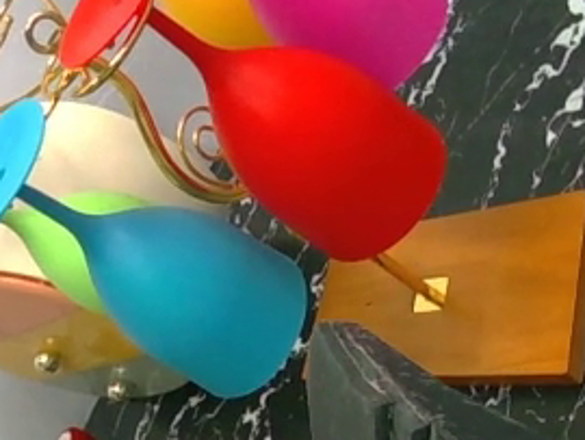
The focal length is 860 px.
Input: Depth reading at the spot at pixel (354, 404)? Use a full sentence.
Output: From where the picture was taken, the spot at pixel (354, 404) is about 11.6 cm away.
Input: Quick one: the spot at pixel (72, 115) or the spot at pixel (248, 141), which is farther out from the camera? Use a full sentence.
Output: Checking the spot at pixel (248, 141) against the spot at pixel (72, 115), the farther from the camera turns out to be the spot at pixel (72, 115).
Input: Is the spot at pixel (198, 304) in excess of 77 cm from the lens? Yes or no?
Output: no
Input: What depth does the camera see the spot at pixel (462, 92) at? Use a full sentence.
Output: Measured from the camera, the spot at pixel (462, 92) is 70.1 cm away.
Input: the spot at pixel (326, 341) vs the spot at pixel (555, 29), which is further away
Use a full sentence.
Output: Of the spot at pixel (326, 341) and the spot at pixel (555, 29), the more distant from the viewpoint is the spot at pixel (555, 29).
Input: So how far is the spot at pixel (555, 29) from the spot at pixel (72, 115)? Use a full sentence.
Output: The Euclidean distance from the spot at pixel (555, 29) to the spot at pixel (72, 115) measures 37.4 cm.
